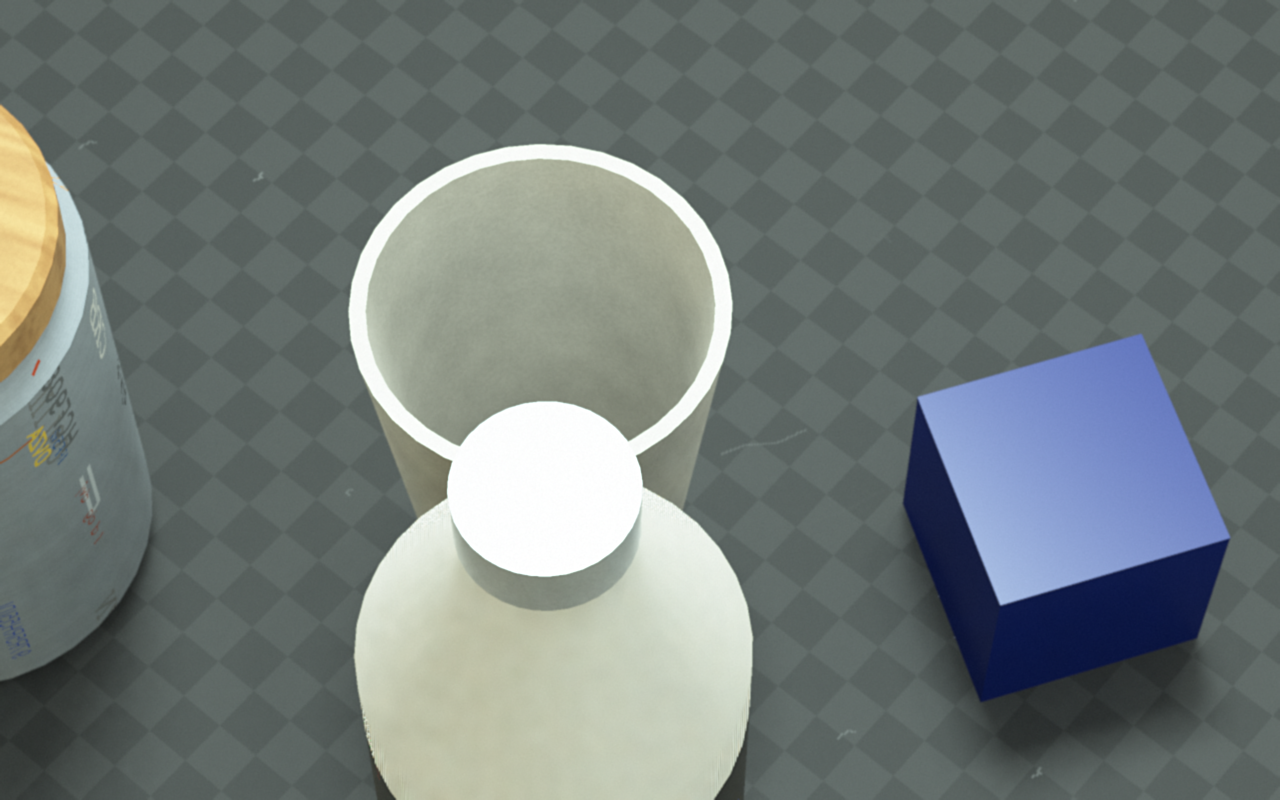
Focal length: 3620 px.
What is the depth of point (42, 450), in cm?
68.9
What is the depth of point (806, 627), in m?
0.767
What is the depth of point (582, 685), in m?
0.581
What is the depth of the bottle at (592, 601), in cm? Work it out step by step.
True size ≈ 6.4 cm
Opposite edges: (364, 601), (744, 601)
Apparent size = 744 - 364 = 380 px
Distance from the camera = focal length × true size / apparent size = 3620 × 6.4 / 380 = 61.0 cm
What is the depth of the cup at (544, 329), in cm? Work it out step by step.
True size ≈ 7.2 cm
Opposite edges: (351, 335), (730, 324)
Apparent size = √((730 - 351)² + (335 - 324)²) = 379 px
Distance from the camera = focal length × true size / apparent size = 3620 × 7.2 / 379 = 68.8 cm
